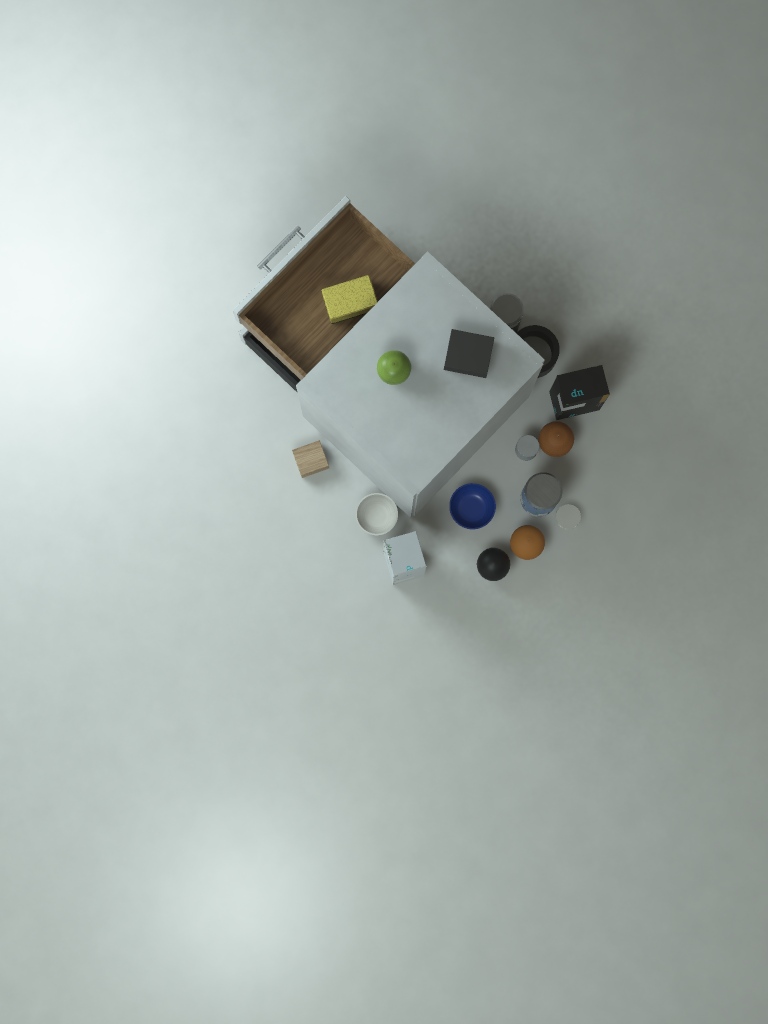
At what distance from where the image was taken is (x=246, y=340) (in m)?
3.481

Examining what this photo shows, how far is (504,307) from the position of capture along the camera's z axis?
135.34 inches

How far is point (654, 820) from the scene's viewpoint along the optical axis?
3426 mm

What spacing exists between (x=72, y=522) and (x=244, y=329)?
520 millimetres

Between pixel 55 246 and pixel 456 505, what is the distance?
98.0 centimetres

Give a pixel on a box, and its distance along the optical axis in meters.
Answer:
(579, 392), 3.375 meters

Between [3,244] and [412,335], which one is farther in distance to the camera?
[3,244]

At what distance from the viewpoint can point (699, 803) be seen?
3.431 metres

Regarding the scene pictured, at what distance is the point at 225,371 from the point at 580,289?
0.744m

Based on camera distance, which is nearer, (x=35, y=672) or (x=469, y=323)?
(x=469, y=323)

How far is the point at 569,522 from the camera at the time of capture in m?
3.490

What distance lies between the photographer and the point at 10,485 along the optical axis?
3.510m

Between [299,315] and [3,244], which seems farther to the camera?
[3,244]

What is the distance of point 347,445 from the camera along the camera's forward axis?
335.2cm

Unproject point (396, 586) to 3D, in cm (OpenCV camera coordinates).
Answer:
(2.5, 14.9, 348.6)

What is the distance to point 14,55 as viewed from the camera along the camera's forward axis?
3.631 meters

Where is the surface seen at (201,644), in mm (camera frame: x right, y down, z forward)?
(-363, 264, 3469)

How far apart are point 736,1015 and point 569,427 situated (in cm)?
119.1
